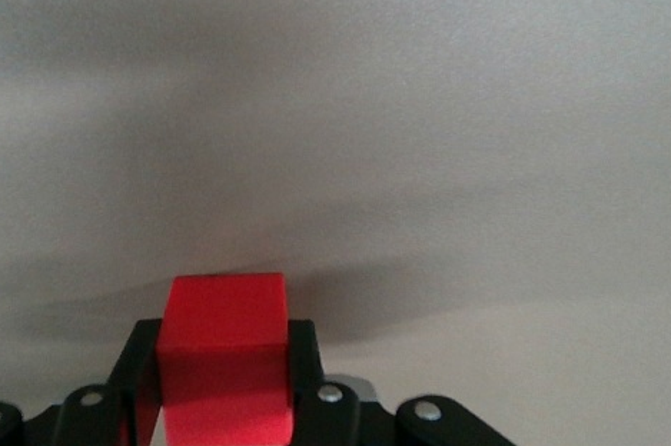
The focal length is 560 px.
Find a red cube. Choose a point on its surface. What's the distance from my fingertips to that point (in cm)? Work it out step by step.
Where the fingertips would meet: at (224, 349), depth ~ 16.4 cm
Red cube: at (223, 335), depth ~ 14.5 cm
Forward = object depth - fingertip depth = 14.5 - 16.4 = -1.9 cm
Right of the fingertips ~ 0.1 cm
Down from the fingertips ~ -1.1 cm
Distance = sqrt(forward**2 + right**2 + down**2) = sqrt((-1.9)**2 + 0.1**2 + (-1.1)**2) = 2.2 cm
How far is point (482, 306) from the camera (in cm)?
17.8
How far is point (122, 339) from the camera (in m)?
0.181
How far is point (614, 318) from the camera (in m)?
0.180
